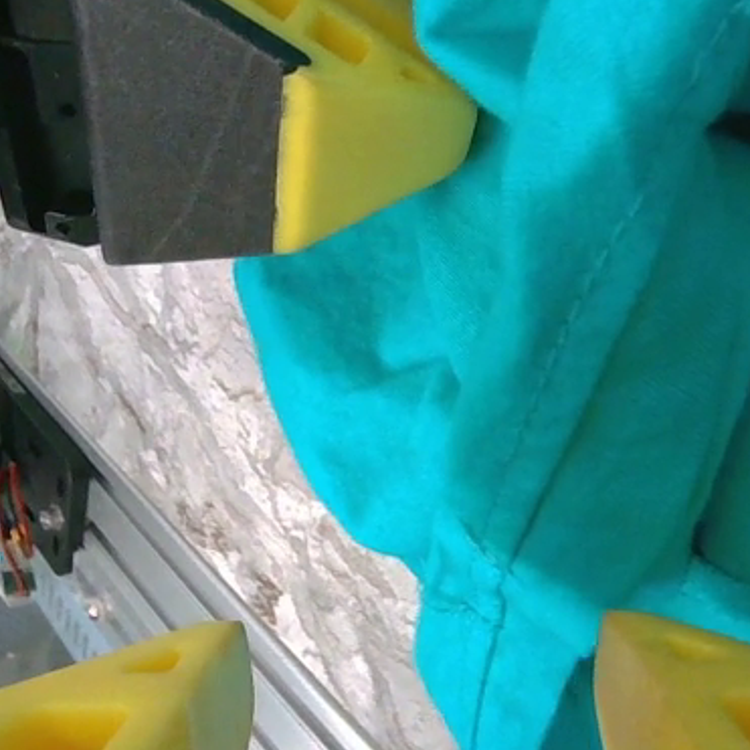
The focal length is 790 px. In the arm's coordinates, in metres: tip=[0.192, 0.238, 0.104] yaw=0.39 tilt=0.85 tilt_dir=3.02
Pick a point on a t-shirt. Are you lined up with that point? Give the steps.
T-shirt: pixel (736, 273)
Spot straight below the gripper: (572, 584)
Offset right in the picture ≈ 0.018 m
Offset up in the picture ≈ 0.044 m
Picture right, in the arm's axes = (cos(yaw), sin(yaw)) = (cos(0.39), sin(0.39)) = (0.925, 0.380)
Picture up, in the arm's axes = (-sin(yaw), cos(yaw)) = (-0.380, 0.925)
Move = offset right × picture right + offset up × picture up = 0.018 × (0.925, 0.380) + 0.044 × (-0.380, 0.925) = (0.000, 0.048) m
Target = tip + move = (0.192, 0.238) + (0.000, 0.048) = (0.192, 0.286) m
Length of the move = √(0.000² + 0.048²) = 0.048 m
Lined up (within 0.02 m)? 0.048 ≥ 0.02, so no
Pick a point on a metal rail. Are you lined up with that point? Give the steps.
Metal rail: pixel (201, 577)
Spot straight below the gripper: (572, 584)
Offset right in the picture ≈ -0.215 m
Offset up in the picture ≈ -0.066 m
Picture right, in the arm's axes = (cos(yaw), sin(yaw)) = (cos(0.39), sin(0.39)) = (0.925, 0.380)
Picture up, in the arm's axes = (-sin(yaw), cos(yaw)) = (-0.380, 0.925)
Move = offset right × picture right + offset up × picture up = -0.215 × (0.925, 0.380) + (-0.066) × (-0.380, 0.925) = (-0.174, -0.143) m
Target = tip + move = (0.192, 0.238) + (-0.174, -0.143) = (0.018, 0.095) m
Length of the move = √((-0.174)² + (-0.143)²) = 0.225 m
Lined up (within 0.02 m)? 0.225 ≥ 0.02, so no
